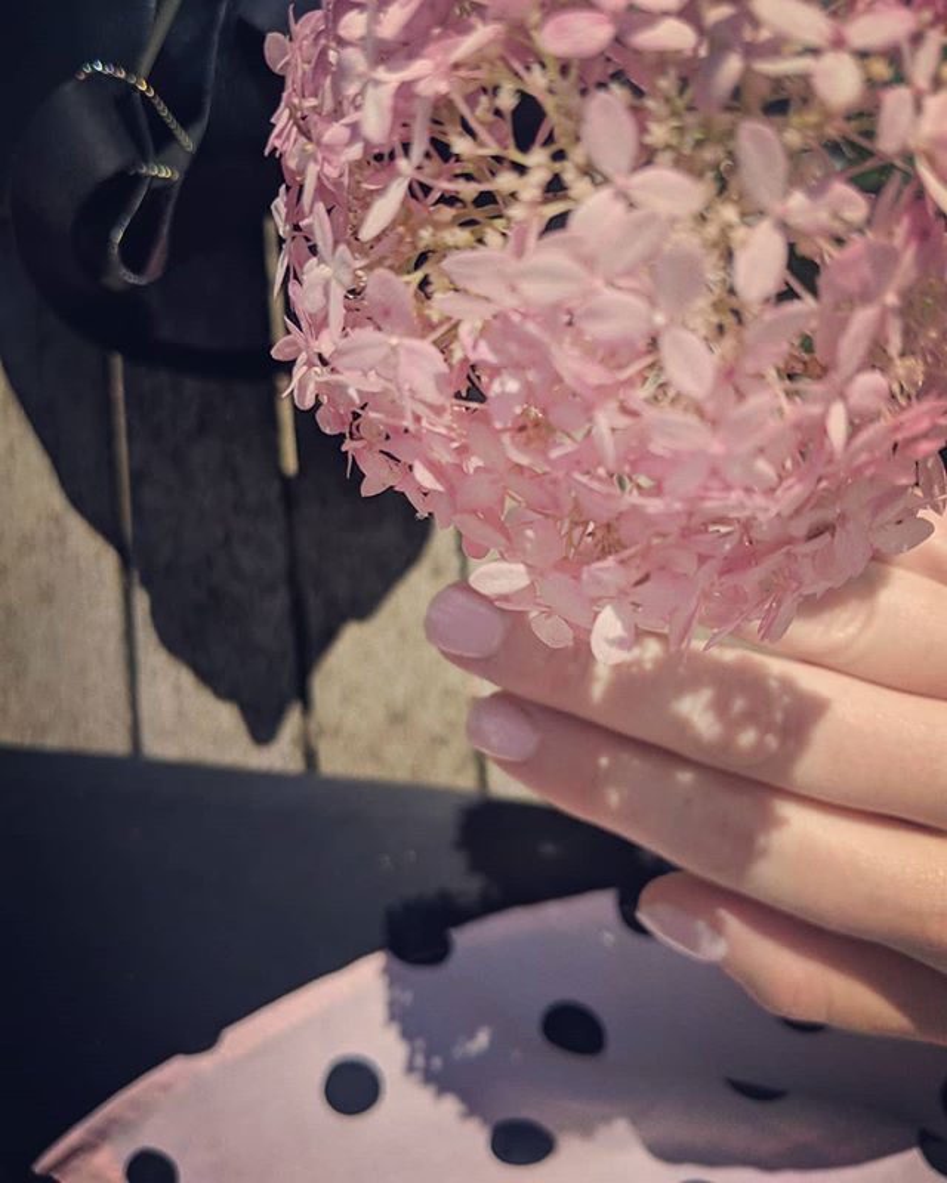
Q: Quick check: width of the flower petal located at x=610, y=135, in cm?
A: 0.8
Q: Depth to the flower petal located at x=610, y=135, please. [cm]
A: 22.8
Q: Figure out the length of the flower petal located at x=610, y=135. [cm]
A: 1.2
